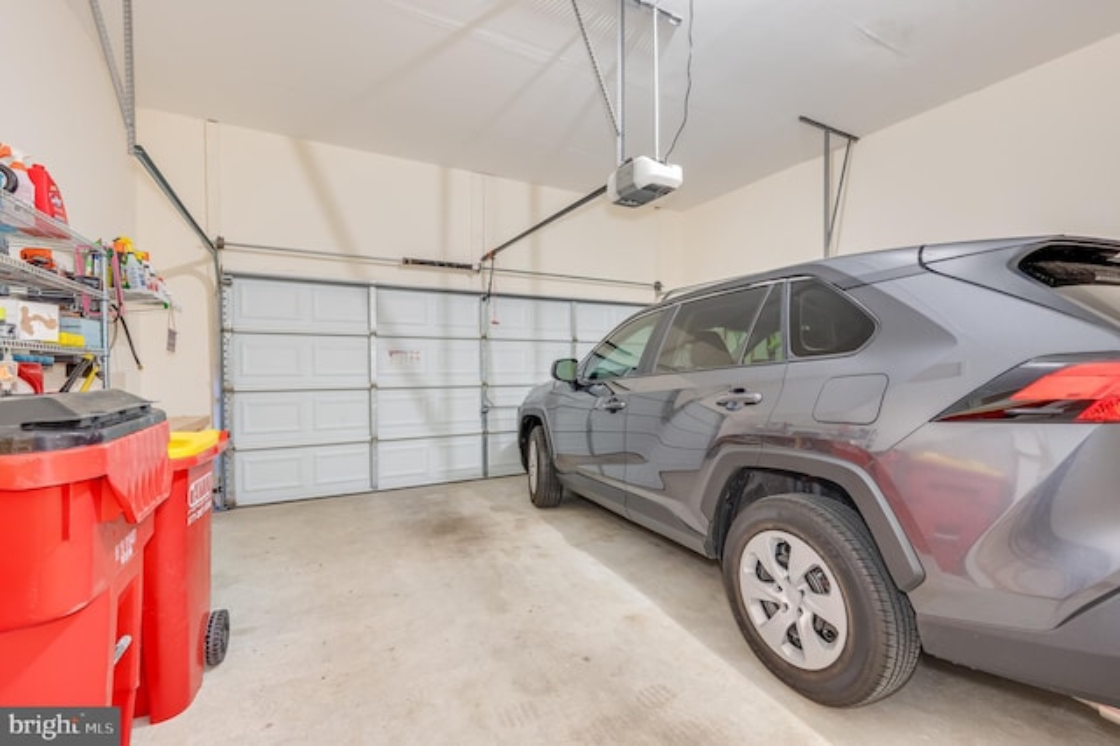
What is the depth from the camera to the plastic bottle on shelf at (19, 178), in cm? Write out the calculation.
Opposite edges: (19, 156), (26, 204)
Actual size parallel to the image plane ≈ 19.9 cm
Size in the image = √((26 - 19)² + (204 - 156)²) = 49 px
Focal length ≈ 440 px
Distance = focal length × actual size / size in the image = 440 × 19.9 / 49 = 178.7 cm
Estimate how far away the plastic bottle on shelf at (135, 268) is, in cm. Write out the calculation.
Opposite edges: (136, 252), (135, 289)
Actual size parallel to the image plane ≈ 23.3 cm
Size in the image = √((136 - 135)² + (289 - 252)²) = 37 px
Distance = focal length × actual size / size in the image = 440 × 23.3 / 37 = 277.1 cm
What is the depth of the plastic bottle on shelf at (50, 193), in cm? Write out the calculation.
Opposite edges: (38, 163), (53, 218)
Actual size parallel to the image plane ≈ 24.7 cm
Size in the image = √((53 - 38)² + (218 - 163)²) = 57 px
Distance = focal length × actual size / size in the image = 440 × 24.7 / 57 = 190.7 cm
